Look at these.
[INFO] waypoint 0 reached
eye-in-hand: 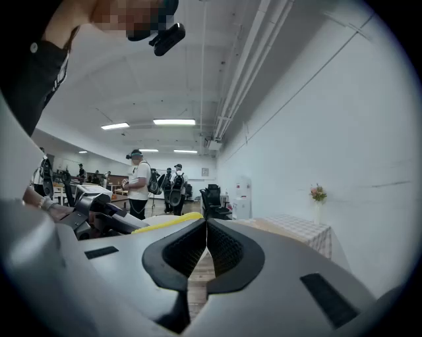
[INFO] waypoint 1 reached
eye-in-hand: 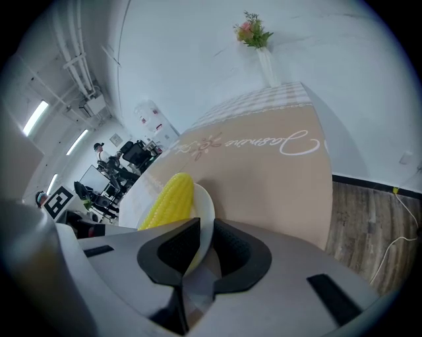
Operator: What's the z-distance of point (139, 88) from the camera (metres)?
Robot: 1.00 meters
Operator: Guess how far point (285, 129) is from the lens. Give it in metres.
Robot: 0.15 meters
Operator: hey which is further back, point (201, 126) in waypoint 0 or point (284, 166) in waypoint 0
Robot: point (201, 126) in waypoint 0
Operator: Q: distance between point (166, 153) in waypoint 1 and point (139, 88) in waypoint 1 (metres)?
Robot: 1.45 meters
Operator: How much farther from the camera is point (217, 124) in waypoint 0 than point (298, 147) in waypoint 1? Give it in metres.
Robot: 2.77 meters
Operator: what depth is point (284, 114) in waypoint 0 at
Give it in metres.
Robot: 1.03 meters
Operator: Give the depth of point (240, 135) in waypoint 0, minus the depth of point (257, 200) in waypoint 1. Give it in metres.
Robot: 2.54 meters
